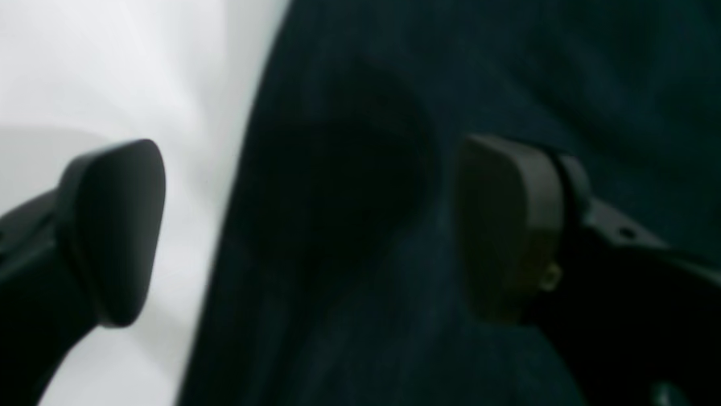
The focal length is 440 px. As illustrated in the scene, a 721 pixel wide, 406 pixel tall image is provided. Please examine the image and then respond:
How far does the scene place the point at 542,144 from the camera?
15.3 cm

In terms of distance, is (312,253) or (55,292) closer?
(55,292)

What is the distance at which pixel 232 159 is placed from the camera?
128 millimetres

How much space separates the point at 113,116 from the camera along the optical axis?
0.399 feet

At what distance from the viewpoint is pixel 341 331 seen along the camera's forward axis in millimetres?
132

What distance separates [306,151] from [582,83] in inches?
3.87

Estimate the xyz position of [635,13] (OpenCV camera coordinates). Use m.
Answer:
(0.095, -0.066, 0.159)

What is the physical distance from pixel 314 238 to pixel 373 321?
0.101ft

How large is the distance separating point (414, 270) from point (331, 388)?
0.043 meters

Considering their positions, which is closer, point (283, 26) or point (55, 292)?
point (55, 292)

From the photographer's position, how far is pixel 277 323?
0.129 metres

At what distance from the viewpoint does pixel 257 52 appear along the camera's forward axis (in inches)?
5.17

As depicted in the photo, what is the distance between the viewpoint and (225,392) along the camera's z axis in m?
0.126

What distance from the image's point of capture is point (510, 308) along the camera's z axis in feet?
0.273

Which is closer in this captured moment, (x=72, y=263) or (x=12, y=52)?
(x=72, y=263)

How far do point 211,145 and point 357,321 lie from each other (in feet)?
0.225

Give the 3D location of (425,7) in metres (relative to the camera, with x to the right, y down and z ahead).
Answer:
(0.021, -0.064, 0.145)

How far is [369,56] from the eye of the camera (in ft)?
0.455

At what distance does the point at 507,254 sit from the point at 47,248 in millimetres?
77

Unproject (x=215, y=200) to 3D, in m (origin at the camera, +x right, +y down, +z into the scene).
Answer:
(-0.043, -0.001, 0.127)

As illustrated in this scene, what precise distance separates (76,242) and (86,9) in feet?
0.301
